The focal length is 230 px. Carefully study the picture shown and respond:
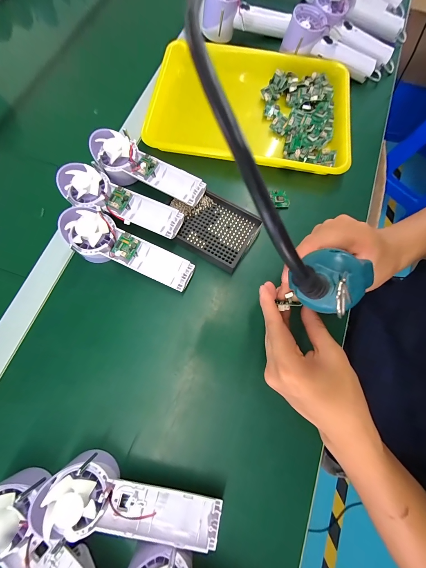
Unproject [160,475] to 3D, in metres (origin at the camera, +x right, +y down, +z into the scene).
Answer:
(-0.062, 0.227, 0.271)

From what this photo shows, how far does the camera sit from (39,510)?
209mm

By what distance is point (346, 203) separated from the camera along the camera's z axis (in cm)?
38.1

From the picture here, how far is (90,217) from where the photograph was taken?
295 mm

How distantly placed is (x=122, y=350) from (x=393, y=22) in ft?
2.606

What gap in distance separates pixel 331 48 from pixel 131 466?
0.726 metres

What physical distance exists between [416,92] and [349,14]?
109.5 cm

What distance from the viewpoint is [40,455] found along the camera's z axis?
0.867ft

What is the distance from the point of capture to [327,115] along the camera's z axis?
15.39 inches

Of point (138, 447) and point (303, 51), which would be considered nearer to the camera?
point (138, 447)

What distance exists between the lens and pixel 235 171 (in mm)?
377

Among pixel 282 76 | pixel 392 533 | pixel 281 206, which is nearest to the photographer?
pixel 392 533

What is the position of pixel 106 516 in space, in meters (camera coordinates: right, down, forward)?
(-0.108, 0.235, 0.231)

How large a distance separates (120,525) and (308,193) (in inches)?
19.26

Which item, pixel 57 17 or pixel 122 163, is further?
pixel 57 17

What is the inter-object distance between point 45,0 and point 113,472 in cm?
99.8

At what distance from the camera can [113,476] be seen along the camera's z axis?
9.40 inches

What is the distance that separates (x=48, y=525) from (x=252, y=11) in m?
0.793

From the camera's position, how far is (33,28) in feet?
1.892

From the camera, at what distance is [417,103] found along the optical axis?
1.137 m

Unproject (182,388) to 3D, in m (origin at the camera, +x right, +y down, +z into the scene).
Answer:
(-0.038, 0.131, 0.285)

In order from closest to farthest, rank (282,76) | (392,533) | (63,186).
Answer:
(392,533) < (63,186) < (282,76)
